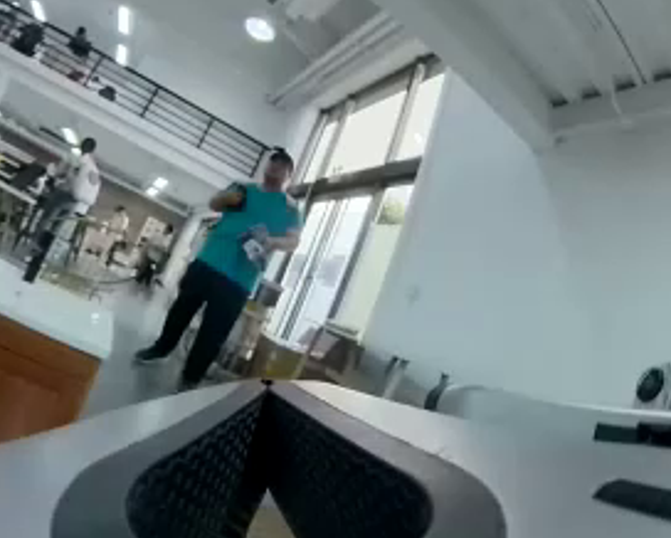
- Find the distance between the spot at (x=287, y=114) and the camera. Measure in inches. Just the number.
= 284.8
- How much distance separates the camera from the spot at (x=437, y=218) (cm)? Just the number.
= 307.7
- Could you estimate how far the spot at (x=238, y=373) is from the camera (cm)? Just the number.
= 311.2
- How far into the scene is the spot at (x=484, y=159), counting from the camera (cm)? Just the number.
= 285.6
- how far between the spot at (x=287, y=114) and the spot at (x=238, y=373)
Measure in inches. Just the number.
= 229.5
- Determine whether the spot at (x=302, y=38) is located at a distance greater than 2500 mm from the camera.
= Yes.
